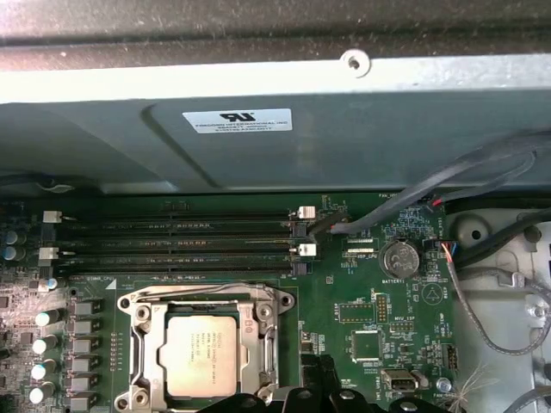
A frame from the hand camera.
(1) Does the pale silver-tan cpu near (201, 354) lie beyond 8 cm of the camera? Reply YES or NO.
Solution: YES.
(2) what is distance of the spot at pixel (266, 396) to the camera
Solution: 18.3 cm.
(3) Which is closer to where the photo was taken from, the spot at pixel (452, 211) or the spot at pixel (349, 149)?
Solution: The spot at pixel (349, 149).
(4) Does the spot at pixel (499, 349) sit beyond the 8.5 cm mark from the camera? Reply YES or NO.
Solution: YES.
